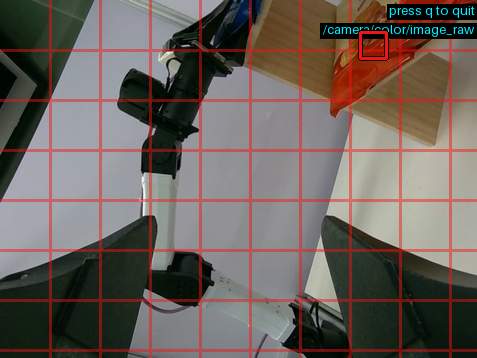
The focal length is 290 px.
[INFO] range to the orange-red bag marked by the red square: 428 millimetres
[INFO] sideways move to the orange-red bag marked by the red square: 198 millimetres to the right
